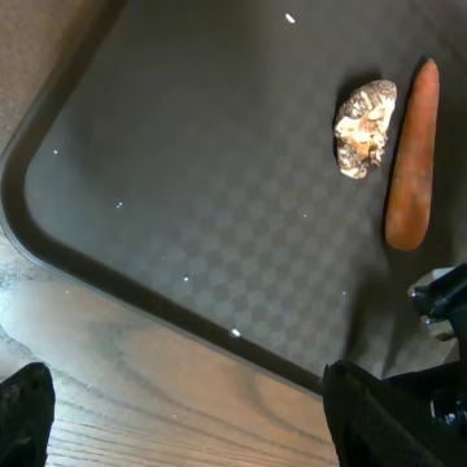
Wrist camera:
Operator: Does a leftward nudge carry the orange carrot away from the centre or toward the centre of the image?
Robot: toward the centre
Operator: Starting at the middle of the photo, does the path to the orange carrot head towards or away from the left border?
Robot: away from
